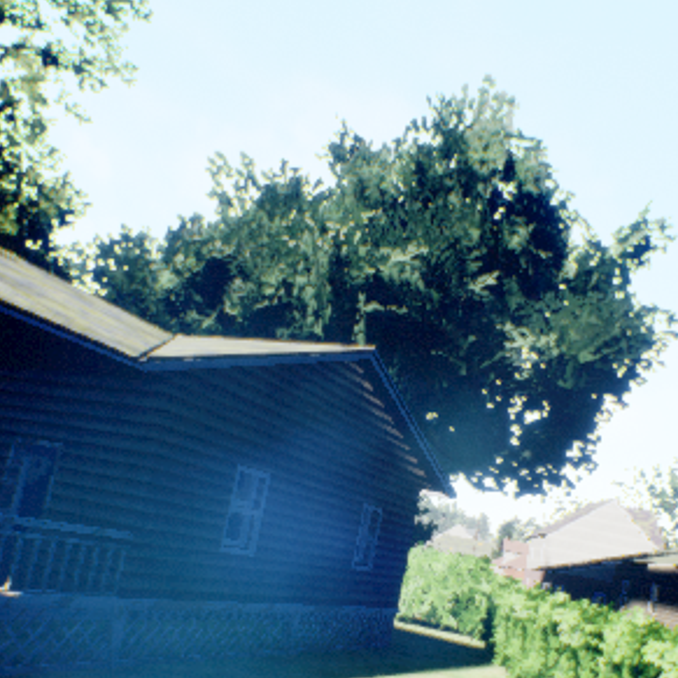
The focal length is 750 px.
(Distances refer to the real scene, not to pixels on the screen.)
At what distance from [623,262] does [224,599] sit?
4158 centimetres

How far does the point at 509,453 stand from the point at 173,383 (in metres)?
32.8

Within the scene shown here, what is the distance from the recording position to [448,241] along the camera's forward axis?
40.0 meters

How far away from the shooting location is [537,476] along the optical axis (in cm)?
4210

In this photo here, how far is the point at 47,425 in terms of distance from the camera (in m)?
12.9

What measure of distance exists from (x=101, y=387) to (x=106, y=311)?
305cm

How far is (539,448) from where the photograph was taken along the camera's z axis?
137ft

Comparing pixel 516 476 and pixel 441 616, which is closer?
pixel 441 616

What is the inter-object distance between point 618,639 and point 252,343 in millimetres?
10280

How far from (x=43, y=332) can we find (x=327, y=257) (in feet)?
96.6

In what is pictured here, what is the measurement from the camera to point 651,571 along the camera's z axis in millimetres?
37640

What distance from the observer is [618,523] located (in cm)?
6538

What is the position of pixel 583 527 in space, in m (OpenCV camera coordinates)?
(22.63, 17.45, 65.50)

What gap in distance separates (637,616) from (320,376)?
316 inches

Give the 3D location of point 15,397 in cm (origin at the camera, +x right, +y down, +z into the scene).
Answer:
(-566, 113, 1355)

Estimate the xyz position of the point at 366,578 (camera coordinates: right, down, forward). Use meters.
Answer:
(0.69, 5.96, 17.67)

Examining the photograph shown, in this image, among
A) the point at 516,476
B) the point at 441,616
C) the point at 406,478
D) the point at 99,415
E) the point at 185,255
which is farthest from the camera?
the point at 516,476

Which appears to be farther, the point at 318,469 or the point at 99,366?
the point at 318,469

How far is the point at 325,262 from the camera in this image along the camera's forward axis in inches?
1416

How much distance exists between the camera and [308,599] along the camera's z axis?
15439 millimetres

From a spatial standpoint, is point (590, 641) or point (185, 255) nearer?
point (590, 641)

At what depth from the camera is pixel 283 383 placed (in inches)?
570

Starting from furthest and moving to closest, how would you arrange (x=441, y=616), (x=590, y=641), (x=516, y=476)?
(x=516, y=476), (x=441, y=616), (x=590, y=641)
